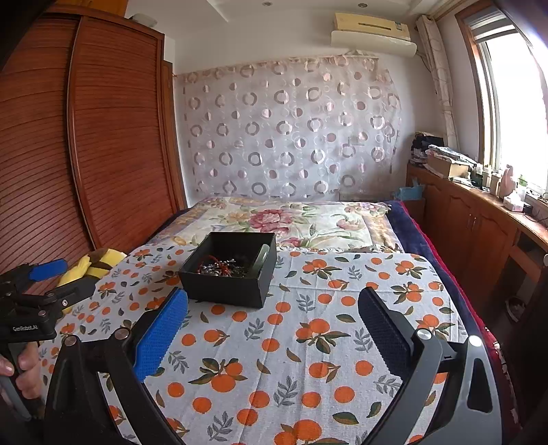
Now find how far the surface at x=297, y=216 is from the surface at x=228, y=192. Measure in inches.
Around 49.8 in.

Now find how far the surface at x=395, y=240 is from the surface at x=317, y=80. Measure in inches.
Around 65.5 in.

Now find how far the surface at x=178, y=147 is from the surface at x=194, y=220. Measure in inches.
Around 56.4 in.

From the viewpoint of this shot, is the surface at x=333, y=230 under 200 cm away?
yes

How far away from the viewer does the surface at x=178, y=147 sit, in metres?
It's about 2.131 m away.

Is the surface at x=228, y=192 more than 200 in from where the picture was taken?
no

